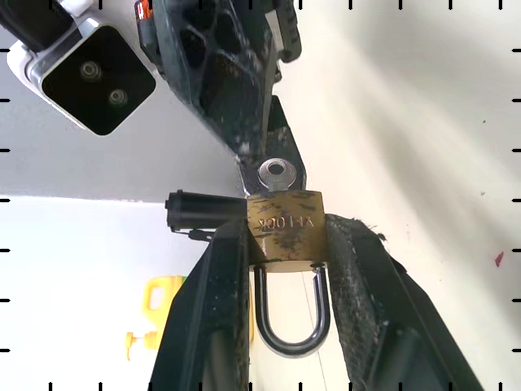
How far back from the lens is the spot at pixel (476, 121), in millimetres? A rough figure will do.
around 144 millimeters

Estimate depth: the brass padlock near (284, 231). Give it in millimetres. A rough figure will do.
around 92 millimeters

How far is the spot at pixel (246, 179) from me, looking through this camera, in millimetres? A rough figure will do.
around 112 millimeters

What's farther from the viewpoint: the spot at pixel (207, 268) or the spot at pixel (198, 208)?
the spot at pixel (198, 208)

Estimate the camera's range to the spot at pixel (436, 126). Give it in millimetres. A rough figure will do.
around 169 millimeters

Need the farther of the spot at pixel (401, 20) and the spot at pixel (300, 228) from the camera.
the spot at pixel (401, 20)

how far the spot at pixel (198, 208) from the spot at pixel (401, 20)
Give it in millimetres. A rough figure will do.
around 461 millimeters

